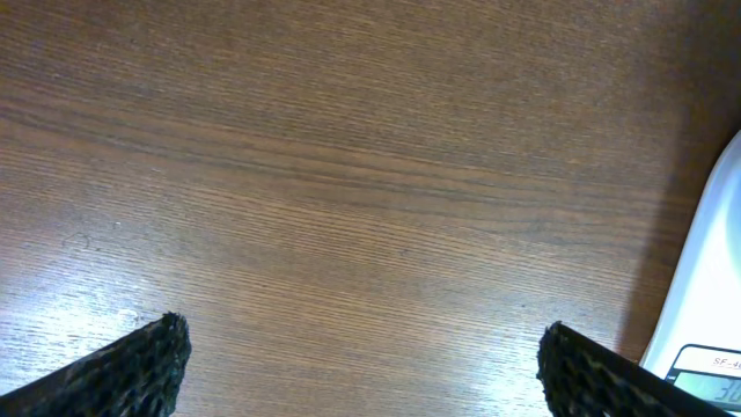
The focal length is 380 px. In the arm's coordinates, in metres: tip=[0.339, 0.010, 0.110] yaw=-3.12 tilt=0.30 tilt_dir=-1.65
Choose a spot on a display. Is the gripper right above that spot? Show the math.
Display: at (716, 388)
Going straight down, the gripper lands at: (363, 236)
Gap right in the image: about 0.209 m
Gap up in the image: about -0.089 m
Image right, in the arm's axes = (cos(yaw), sin(yaw)) = (cos(-3.12), sin(-3.12)) = (-1.000, -0.022)
Image up, in the arm's axes = (-sin(yaw), cos(yaw)) = (0.022, -1.000)
Move = gap right * image right + gap up * image up = 0.209 * (-1.000, -0.022) + (-0.089) * (0.022, -1.000) = (-0.211, 0.084) m
Target = tip + move = (0.339, 0.010) + (-0.211, 0.084) = (0.128, 0.094) m
Length of the move = sqrt((-0.211)^2 + 0.084^2) = 0.227 m
Lined up (within 0.02 m)? 0.227 >= 0.02, so no
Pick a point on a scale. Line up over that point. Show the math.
Scale: at (692, 351)
Going straight down, the gripper lands at: (363, 236)
Gap right in the image: about 0.188 m
Gap up in the image: about -0.063 m
Image right, in the arm's axes = (cos(yaw), sin(yaw)) = (cos(-3.12), sin(-3.12)) = (-1.000, -0.022)
Image up, in the arm's axes = (-sin(yaw), cos(yaw)) = (0.022, -1.000)
Move = gap right * image right + gap up * image up = 0.188 * (-1.000, -0.022) + (-0.063) * (0.022, -1.000) = (-0.189, 0.059) m
Target = tip + move = (0.339, 0.010) + (-0.189, 0.059) = (0.150, 0.069) m
Length of the move = sqrt((-0.189)^2 + 0.059^2) = 0.198 m
Lined up already (within 0.02 m)? 0.198 >= 0.02, so no
